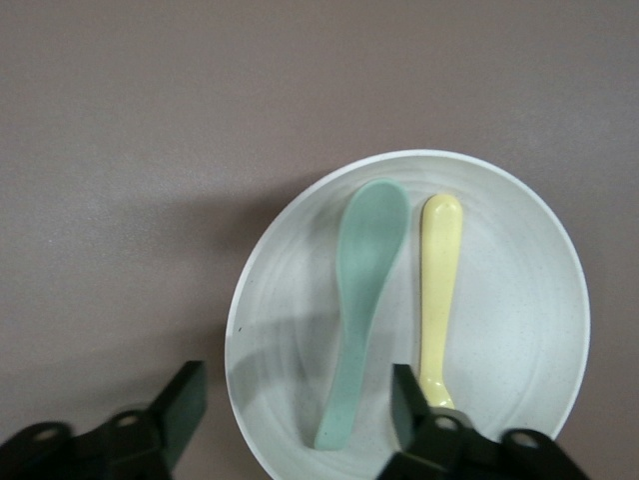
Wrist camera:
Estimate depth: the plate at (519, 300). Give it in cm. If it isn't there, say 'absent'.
It's 23.2 cm away.
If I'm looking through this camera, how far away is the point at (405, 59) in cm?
About 21.6 cm from the camera.
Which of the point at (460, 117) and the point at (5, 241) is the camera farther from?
The point at (460, 117) is further away.
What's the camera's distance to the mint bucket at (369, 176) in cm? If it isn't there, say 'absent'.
absent
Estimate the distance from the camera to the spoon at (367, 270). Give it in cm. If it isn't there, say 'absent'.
The depth is 20.5 cm.
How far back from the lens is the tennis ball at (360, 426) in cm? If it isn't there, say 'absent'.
absent
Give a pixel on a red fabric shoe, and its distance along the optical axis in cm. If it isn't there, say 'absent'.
absent
